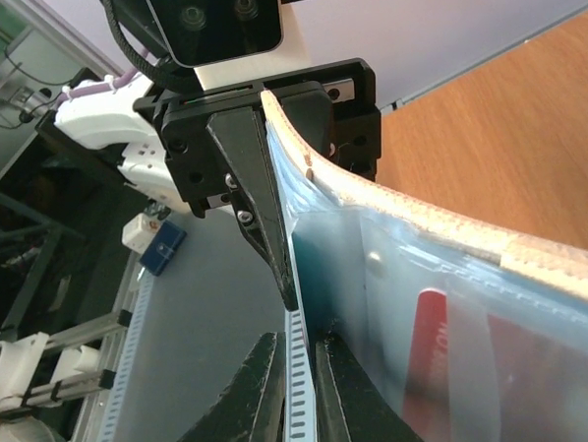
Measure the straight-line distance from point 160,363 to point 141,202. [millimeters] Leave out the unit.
2795
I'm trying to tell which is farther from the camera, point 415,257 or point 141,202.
point 141,202
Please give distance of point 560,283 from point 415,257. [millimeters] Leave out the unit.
23
